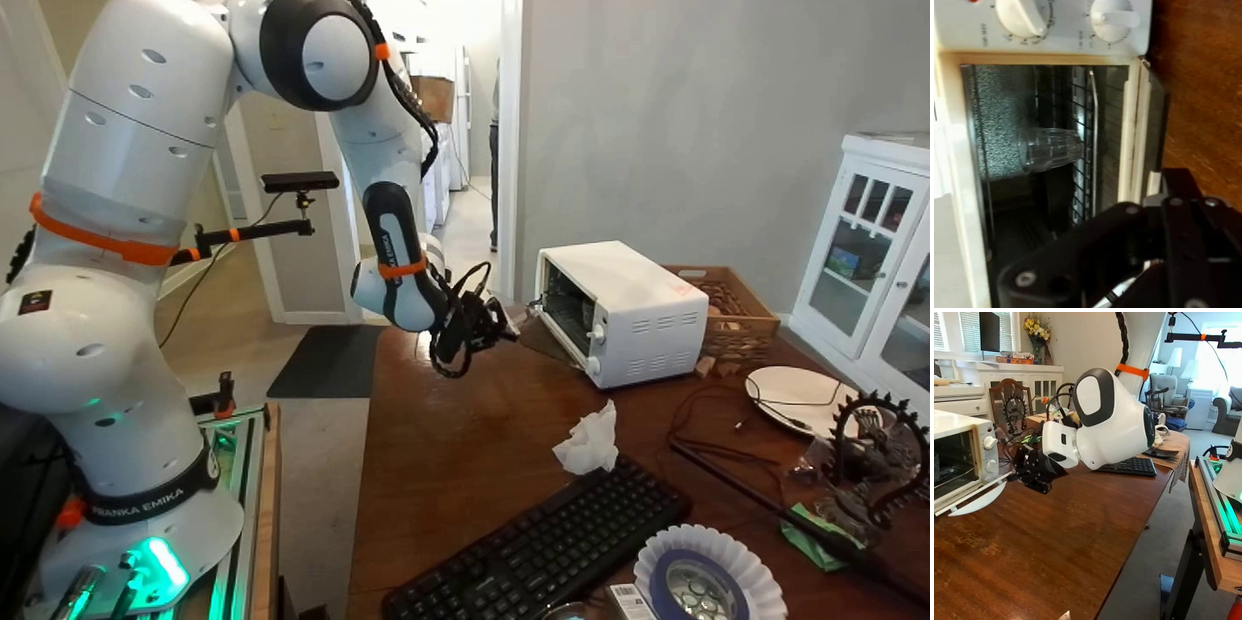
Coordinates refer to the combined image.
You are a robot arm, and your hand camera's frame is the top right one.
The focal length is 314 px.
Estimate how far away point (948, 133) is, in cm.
24.3
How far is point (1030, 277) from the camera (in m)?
0.086
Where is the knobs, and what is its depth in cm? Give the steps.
Position in the image: (1022, 17)
Edge pixels: (998, 19), (1043, 19)
Apparent span = 1043 − 998 = 45 px
Actual span ≈ 3.1 cm
Distance from the camera = focal length × actual span ÷ apparent span = 314 × 3.1 ÷ 45 = 21.6 cm
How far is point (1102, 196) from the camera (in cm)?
41.6
